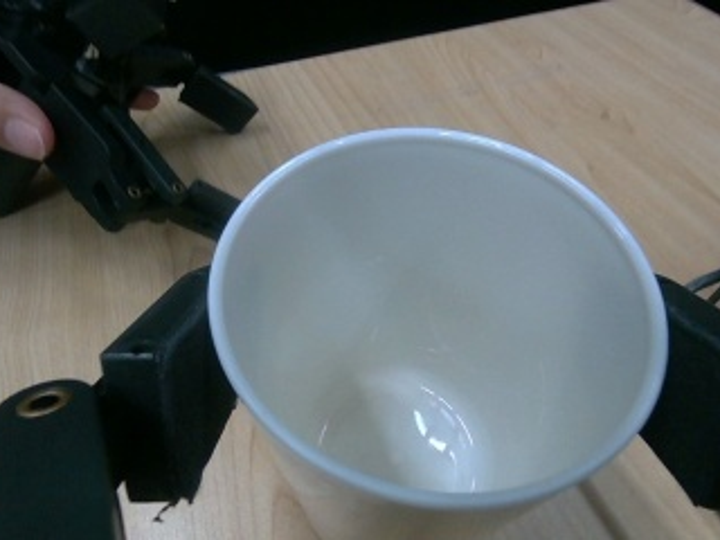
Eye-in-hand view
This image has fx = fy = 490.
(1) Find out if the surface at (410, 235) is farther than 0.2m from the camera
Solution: No
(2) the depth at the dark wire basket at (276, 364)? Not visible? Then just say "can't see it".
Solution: can't see it
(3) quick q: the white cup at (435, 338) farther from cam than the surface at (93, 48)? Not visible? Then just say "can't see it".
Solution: No
